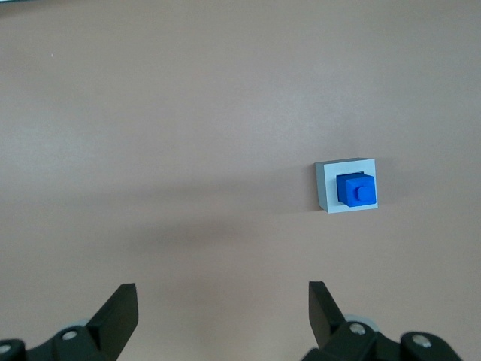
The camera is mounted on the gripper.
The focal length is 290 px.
the light blue-gray block forward offset from the jaw tips along the tool axis: 372 millimeters
TCP aim correction toward the light blue-gray block: 162 millimeters to the right; 27 millimeters up
